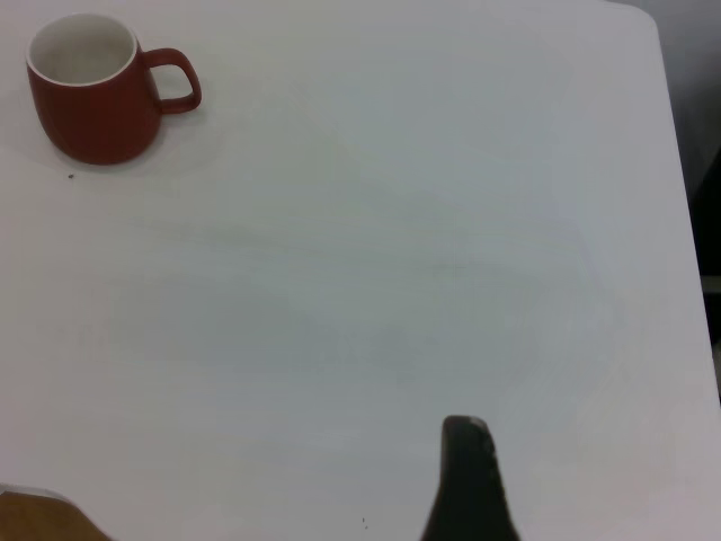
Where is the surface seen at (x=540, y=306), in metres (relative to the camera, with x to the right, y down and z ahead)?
(0.144, 0.023, 0.532)

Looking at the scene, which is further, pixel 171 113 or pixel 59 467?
pixel 171 113

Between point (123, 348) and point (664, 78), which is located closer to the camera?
point (123, 348)

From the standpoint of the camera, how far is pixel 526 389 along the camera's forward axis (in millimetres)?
496

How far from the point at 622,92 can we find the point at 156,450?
0.521 meters

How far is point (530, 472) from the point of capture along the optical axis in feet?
1.530

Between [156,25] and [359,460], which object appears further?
[156,25]

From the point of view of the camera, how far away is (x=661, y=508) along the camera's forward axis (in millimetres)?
460

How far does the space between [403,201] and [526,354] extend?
16.2 centimetres

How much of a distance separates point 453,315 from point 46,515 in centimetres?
30.7

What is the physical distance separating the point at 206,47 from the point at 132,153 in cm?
14.7

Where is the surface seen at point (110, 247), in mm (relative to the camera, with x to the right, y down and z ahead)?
(-187, -22, 531)

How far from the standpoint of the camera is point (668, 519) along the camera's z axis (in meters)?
0.457

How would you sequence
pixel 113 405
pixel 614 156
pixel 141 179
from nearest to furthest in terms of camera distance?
1. pixel 113 405
2. pixel 141 179
3. pixel 614 156

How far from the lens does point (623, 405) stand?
0.496m

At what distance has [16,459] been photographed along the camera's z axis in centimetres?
44.7

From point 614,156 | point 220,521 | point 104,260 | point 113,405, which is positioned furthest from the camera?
point 614,156

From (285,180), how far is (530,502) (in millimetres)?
311

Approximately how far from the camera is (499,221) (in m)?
0.570

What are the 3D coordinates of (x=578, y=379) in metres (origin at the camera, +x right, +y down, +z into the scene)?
(0.164, 0.075, 0.503)

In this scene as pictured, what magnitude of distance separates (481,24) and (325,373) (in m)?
0.407

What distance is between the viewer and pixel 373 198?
572 millimetres

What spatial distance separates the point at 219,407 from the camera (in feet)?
1.552
